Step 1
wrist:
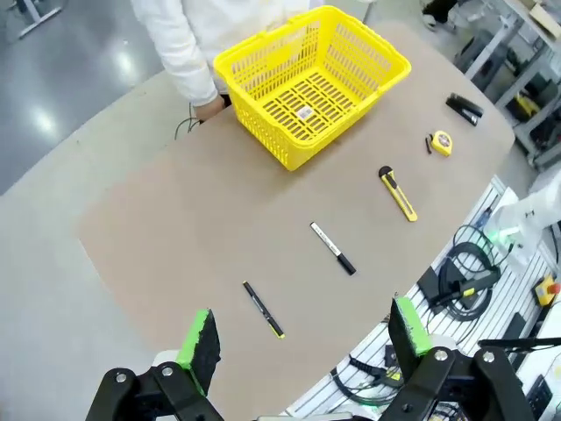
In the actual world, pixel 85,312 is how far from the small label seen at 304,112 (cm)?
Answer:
About 142.1 centimetres.
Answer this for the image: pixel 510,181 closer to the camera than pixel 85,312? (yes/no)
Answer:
No.
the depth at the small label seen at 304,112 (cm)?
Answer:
About 73.6 centimetres.
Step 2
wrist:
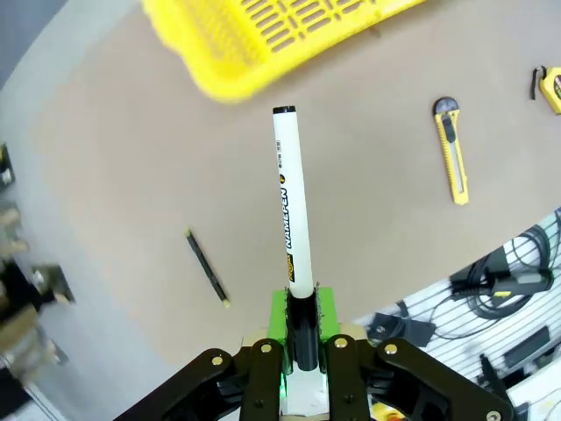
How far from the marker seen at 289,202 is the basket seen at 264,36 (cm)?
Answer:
About 32.7 centimetres.
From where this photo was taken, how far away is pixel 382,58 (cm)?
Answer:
About 35.9 centimetres.
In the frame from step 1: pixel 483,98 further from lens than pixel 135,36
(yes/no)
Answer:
No.
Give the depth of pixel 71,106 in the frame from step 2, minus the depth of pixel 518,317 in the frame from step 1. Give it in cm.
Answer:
-33.3 centimetres.
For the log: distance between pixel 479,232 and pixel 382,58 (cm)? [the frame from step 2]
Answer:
About 28.2 centimetres.
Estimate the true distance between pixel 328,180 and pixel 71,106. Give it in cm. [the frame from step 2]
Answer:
About 44.8 centimetres.
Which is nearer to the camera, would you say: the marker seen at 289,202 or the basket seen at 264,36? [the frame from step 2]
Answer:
The marker.
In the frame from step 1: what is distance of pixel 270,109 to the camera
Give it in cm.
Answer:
About 73.4 centimetres.
